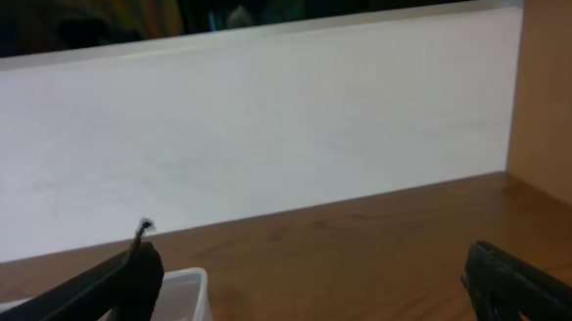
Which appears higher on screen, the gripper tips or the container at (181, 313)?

the gripper tips

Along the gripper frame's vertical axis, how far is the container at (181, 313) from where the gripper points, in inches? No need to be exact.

11 down

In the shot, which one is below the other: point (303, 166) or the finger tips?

the finger tips

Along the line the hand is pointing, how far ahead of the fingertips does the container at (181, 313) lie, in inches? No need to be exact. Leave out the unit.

8

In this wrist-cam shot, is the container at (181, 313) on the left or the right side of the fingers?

left

